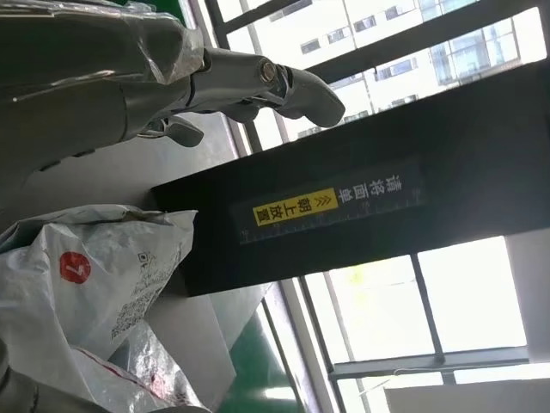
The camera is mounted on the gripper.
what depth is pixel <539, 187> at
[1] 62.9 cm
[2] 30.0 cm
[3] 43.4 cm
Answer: 2
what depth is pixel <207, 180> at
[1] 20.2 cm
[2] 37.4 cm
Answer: 2
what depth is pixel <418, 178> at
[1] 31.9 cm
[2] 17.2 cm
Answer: 1
